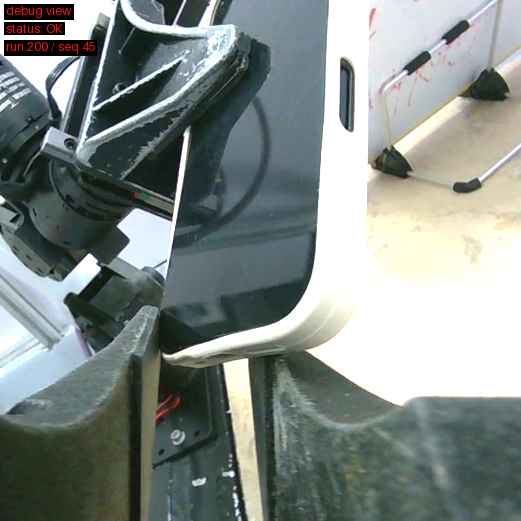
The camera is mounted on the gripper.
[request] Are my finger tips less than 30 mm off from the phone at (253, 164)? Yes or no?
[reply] no
